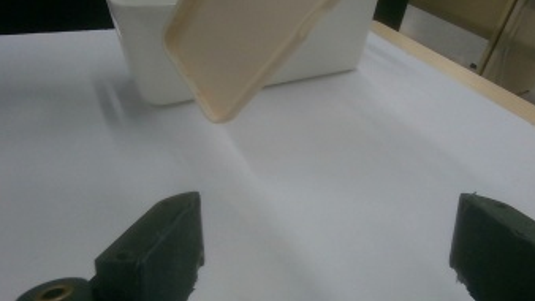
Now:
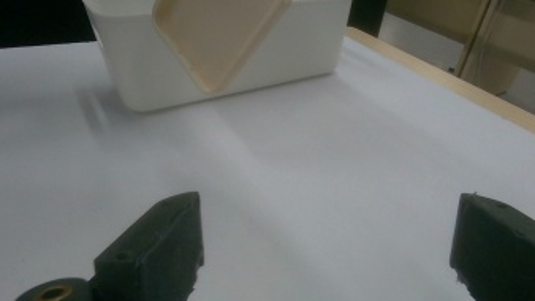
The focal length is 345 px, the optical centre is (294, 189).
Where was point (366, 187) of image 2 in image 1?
[386, 194]
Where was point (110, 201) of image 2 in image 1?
[123, 199]
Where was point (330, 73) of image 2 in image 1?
[351, 70]
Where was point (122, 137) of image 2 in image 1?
[138, 131]
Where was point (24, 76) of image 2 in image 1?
[42, 64]
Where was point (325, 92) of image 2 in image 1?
[345, 90]
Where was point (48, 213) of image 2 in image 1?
[61, 209]
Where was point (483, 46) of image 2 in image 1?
[508, 43]
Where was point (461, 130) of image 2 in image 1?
[487, 136]
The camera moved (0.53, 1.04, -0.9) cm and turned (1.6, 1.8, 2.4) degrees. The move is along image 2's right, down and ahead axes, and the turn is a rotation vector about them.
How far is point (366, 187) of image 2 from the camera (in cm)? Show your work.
Same point in image 1: (386, 194)
Lens distortion: small
Corrected for the turn = (386, 194) rotated by (-1.6, -1.8, -2.4) degrees = (375, 200)
Shift in y = 200 − 187 = 13 px
Pixels from centre = 200 − 189 = 11 px
Depth = (focal length × move down − pixels from centre × move ahead) / shift = (345 × 1.04 − 11 × (-0.9)) / 13 = (358.8 − (-9.9)) / 13 = 368.7 / 13 = 28.4 cm
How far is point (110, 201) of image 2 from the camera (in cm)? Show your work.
Same point in image 1: (123, 199)
Lens distortion: small
Corrected for the turn = (123, 199) rotated by (-1.6, -1.8, -2.4) degrees = (110, 216)
Shift in y = 216 − 201 = 15 px
Pixels from centre = 216 − 189 = 27 px
Depth = (focal length × move down − pixels from centre × move ahead) / shift = (345 × 1.04 − 27 × (-0.9)) / 15 = (358.8 − (-24.3)) / 15 = 383.1 / 15 = 25.5 cm
